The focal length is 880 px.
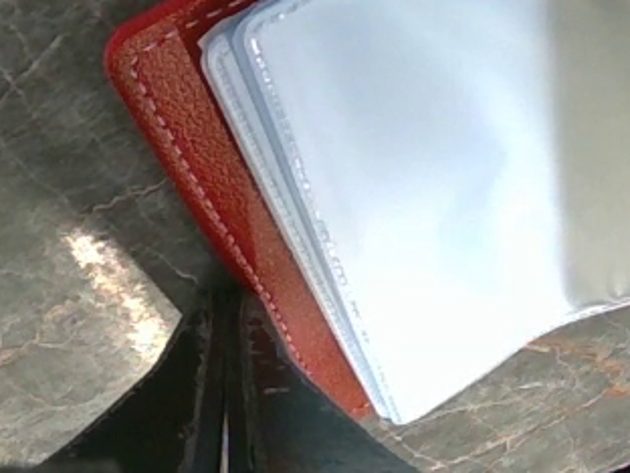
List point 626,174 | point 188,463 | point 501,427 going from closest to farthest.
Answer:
1. point 188,463
2. point 626,174
3. point 501,427

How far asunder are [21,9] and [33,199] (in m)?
0.030

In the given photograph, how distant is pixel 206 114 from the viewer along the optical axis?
116 mm

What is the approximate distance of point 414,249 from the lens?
0.455ft

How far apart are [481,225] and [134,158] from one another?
2.19 inches

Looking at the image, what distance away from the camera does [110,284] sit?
0.454 feet

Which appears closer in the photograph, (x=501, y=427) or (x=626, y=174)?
(x=626, y=174)

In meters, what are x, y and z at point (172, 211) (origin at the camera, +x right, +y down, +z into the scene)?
(-0.022, -0.004, 0.132)

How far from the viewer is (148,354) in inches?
6.04

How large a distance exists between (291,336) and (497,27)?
0.206 feet

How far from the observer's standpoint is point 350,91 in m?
0.117

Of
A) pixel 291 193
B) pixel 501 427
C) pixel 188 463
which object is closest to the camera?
pixel 188 463

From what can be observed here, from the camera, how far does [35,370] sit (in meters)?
0.147

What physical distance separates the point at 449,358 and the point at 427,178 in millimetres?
41

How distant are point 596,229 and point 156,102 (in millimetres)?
81

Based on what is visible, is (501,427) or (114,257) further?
(501,427)

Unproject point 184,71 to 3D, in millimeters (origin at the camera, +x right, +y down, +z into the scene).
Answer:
(-17, -21, 112)

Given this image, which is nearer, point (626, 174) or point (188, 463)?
point (188, 463)

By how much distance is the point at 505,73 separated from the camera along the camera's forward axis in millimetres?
125

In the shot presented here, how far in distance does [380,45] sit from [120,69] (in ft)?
0.112

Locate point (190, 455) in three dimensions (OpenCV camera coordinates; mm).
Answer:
(-12, 20, 81)

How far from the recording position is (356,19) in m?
0.111

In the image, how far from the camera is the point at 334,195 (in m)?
0.126
